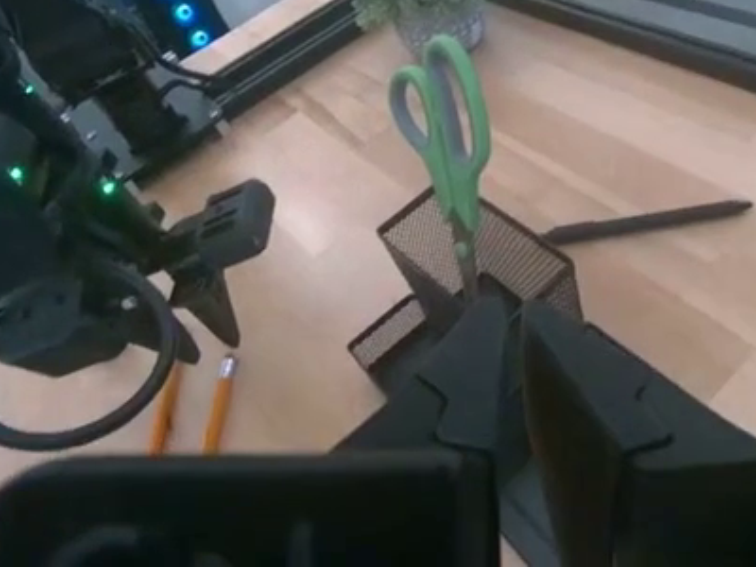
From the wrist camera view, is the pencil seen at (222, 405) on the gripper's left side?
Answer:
yes
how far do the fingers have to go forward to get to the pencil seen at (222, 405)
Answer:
Something like 24.8 cm.
